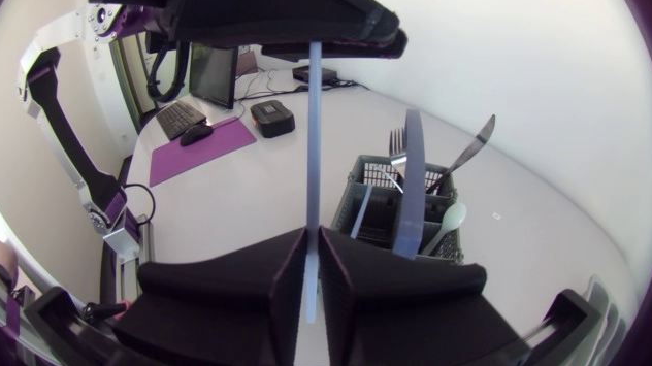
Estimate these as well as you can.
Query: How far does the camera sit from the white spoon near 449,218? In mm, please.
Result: approximately 247 mm
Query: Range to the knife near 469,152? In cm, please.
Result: approximately 28.1 cm
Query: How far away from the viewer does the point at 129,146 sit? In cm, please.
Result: approximately 200.7 cm
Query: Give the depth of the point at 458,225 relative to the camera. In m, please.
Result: approximately 0.240 m
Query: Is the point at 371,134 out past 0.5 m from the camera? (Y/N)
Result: Y
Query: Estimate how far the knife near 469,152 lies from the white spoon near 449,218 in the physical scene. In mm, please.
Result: approximately 106 mm
